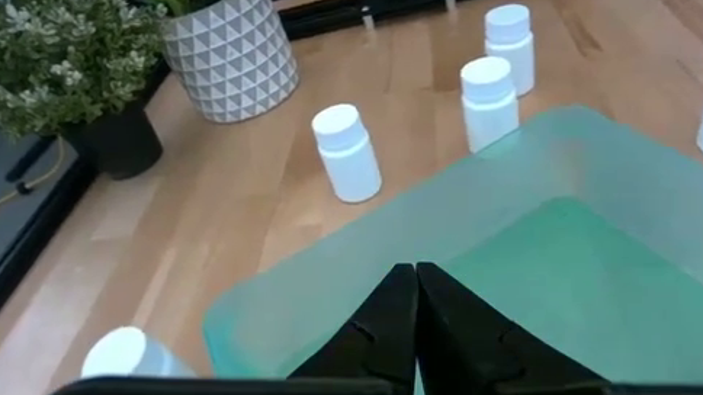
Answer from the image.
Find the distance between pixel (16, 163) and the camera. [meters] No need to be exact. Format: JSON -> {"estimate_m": 2.56}
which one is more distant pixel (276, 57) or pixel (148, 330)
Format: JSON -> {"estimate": "pixel (276, 57)"}
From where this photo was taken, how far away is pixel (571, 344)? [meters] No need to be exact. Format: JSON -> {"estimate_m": 0.25}
